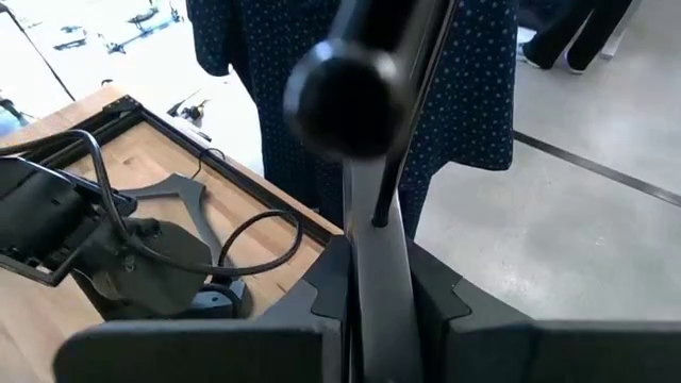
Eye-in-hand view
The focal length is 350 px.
What distance separates the spot at (x=173, y=46) from the camera? [metres] A rough figure will do.

2.45m

is the spot at (x=189, y=302) closer than 0.4m to the camera
Write 1 for yes and 0 for no.

1

Depth check: is the spot at (x=532, y=79) in front of the spot at (x=164, y=253) from the camera's point of view? Write 1 for yes and 0 for no.

0

The spot at (x=280, y=306): more than 0.03m from the lens or not? Write 1 for yes and 0 for no.

1

